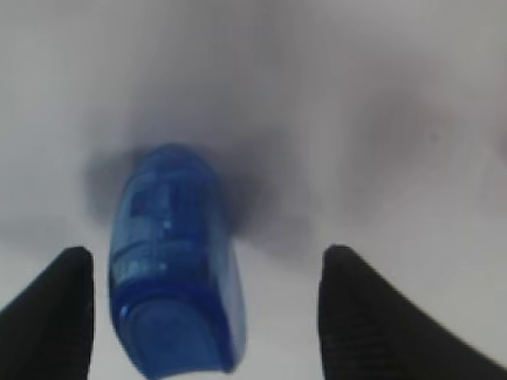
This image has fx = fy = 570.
(1) In a straight line, how far is the bottle at (176, 291) from the fingertips, in millimeters?
Solution: 36 mm
